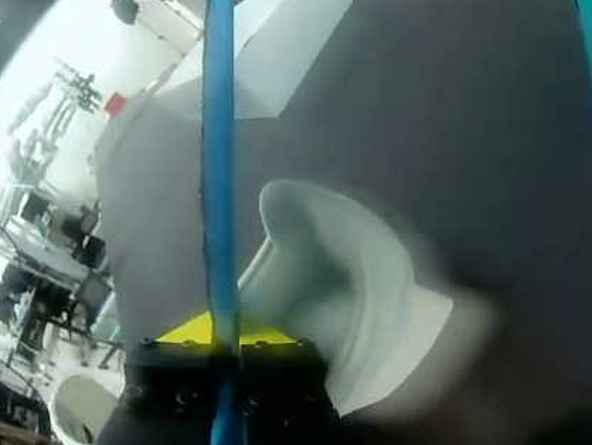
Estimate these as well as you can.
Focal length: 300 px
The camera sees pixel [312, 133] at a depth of 32.0 centimeters.
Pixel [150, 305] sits 36.7 centimeters from the camera.
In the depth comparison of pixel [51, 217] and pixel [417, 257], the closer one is pixel [417, 257].
